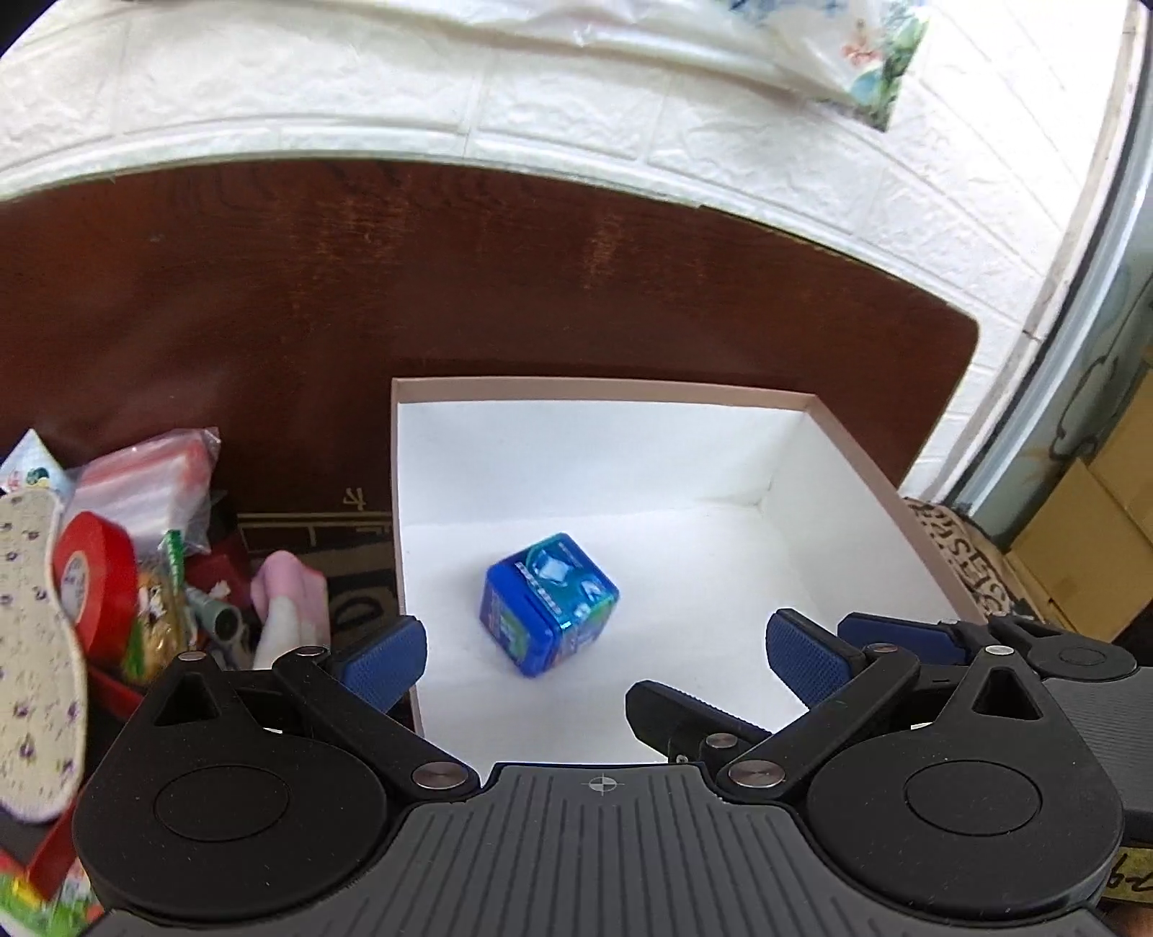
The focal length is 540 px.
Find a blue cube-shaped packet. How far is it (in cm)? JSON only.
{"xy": [549, 604], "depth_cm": 27.4}
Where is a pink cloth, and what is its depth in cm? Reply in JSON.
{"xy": [291, 605], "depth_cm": 22.9}
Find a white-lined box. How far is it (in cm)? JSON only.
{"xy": [851, 461], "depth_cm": 35.1}
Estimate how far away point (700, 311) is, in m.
0.32
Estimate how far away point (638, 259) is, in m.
0.28
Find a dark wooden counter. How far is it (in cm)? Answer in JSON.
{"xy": [287, 303], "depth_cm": 23.2}
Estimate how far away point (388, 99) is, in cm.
20.1
